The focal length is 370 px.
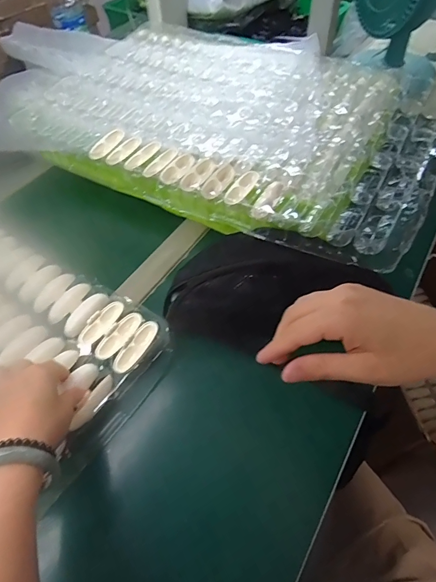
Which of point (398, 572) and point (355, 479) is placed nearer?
point (398, 572)

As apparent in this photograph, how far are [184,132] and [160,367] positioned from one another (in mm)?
340

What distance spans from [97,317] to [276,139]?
1.102 feet

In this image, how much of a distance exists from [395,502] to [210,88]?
673 mm

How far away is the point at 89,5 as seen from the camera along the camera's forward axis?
124.1 centimetres

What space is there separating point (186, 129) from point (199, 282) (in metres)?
0.257

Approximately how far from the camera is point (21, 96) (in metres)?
0.621

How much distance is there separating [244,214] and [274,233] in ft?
0.134

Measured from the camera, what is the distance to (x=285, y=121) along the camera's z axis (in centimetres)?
54.3

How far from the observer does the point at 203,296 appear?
432 mm

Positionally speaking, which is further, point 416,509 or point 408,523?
point 416,509

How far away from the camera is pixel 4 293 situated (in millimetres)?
504

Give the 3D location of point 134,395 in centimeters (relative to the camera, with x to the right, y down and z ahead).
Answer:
(-9.4, 11.7, 42.0)

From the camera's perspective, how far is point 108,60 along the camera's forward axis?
2.116 ft

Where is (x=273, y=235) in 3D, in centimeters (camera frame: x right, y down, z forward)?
(6.1, -6.1, 40.5)

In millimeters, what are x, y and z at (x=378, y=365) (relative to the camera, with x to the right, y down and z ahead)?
(102, 47, 235)

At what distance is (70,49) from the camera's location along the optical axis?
698 millimetres

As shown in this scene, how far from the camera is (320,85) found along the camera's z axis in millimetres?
596

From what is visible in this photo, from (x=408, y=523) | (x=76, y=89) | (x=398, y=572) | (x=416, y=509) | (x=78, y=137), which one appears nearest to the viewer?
(x=398, y=572)

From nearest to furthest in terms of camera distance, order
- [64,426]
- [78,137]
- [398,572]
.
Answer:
[64,426] → [398,572] → [78,137]

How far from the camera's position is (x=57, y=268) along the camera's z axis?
1.700ft

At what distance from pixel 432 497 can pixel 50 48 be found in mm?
1105

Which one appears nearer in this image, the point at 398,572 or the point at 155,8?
the point at 398,572
